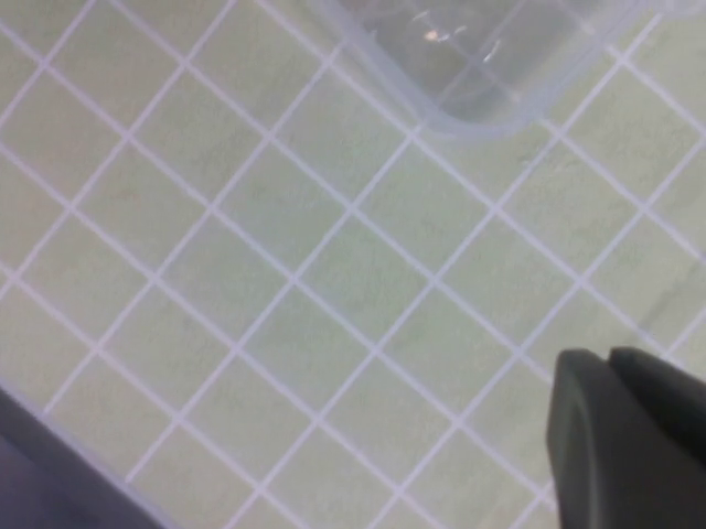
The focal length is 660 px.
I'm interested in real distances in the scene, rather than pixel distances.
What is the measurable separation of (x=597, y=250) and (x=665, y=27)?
0.10 metres

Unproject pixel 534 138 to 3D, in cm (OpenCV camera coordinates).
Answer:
(8.1, -5.7, 28.6)

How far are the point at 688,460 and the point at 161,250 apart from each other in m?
0.26

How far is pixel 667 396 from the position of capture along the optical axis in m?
0.10

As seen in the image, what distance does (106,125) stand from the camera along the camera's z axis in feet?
0.98

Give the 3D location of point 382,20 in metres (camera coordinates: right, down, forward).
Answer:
(0.016, -0.108, 0.286)

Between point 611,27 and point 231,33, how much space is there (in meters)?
0.16

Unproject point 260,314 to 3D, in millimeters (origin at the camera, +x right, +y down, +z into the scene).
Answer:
(-37, 19, 299)

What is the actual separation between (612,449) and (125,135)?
266mm

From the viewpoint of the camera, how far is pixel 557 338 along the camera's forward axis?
0.29 m

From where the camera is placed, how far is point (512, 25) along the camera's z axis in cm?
28.3

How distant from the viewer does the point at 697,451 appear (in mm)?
82

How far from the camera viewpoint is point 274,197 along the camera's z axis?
0.29 meters

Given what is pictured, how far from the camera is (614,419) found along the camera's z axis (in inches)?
3.50

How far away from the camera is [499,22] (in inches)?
11.15

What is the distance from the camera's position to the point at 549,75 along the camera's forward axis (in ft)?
0.93

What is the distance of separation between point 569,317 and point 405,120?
111 millimetres

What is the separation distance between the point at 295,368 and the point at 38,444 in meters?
0.12
